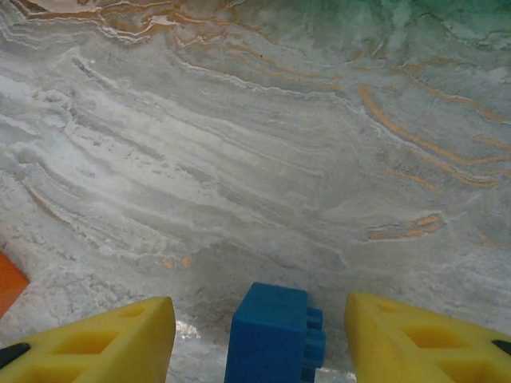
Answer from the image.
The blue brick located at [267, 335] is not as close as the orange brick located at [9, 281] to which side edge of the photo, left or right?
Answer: Left.
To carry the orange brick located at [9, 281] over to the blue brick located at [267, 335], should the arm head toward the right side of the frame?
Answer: Yes.
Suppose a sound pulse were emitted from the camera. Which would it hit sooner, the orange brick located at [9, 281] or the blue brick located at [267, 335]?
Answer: The blue brick.
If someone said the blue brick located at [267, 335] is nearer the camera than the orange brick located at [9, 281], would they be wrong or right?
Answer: Right.
